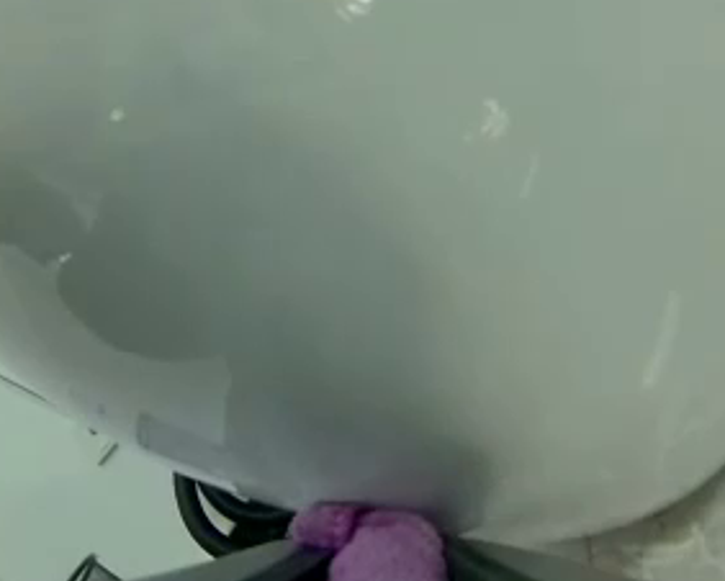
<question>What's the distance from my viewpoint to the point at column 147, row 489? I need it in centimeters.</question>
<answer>57.9cm</answer>
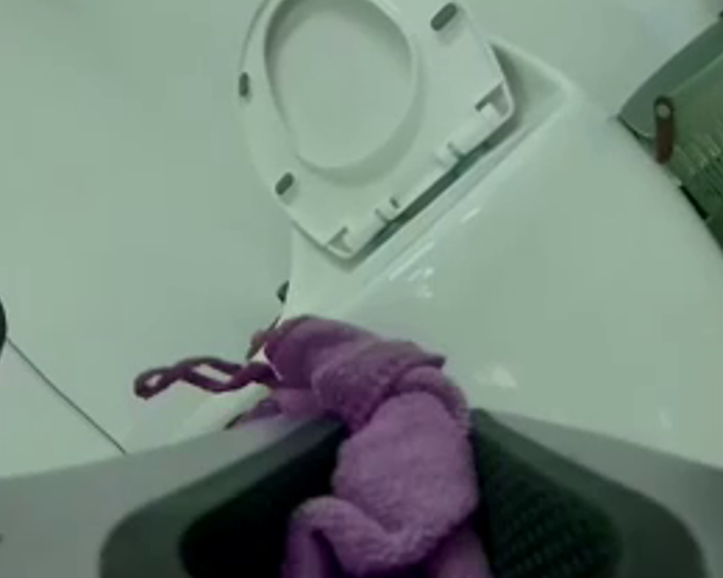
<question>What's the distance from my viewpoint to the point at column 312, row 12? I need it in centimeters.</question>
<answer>54.0cm</answer>
